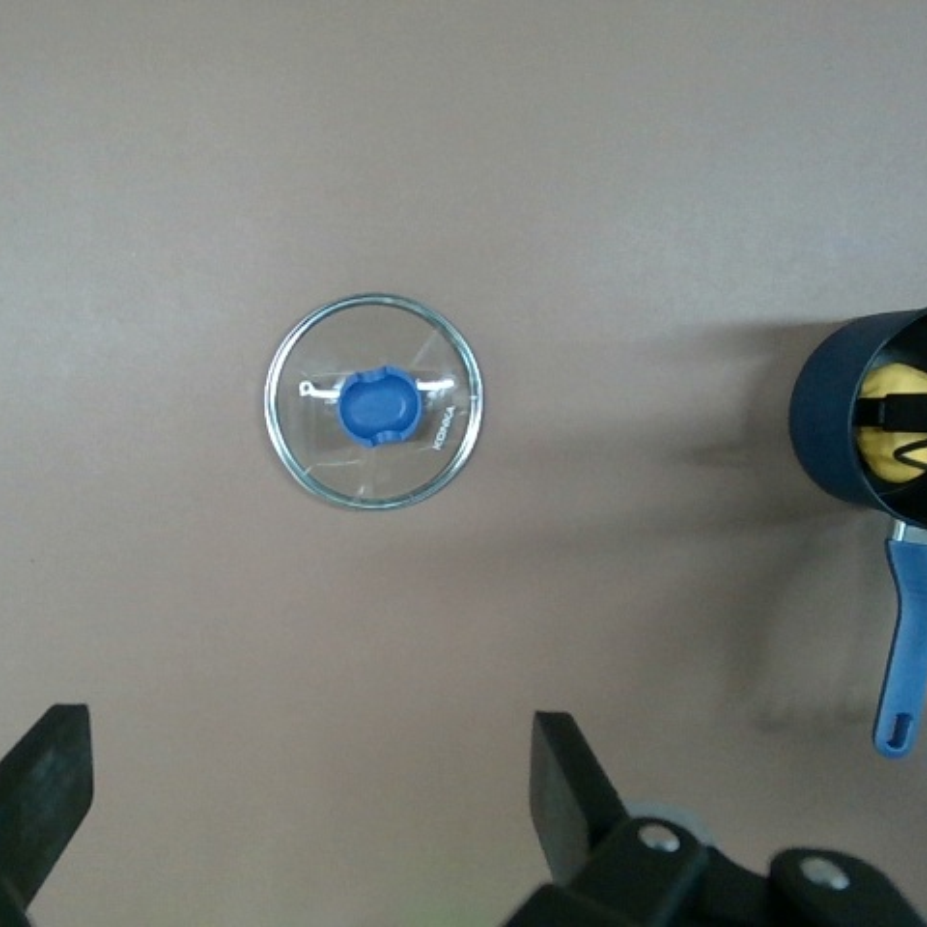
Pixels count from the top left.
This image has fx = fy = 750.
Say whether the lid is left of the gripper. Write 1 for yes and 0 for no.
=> 0
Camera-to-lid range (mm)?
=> 545 millimeters
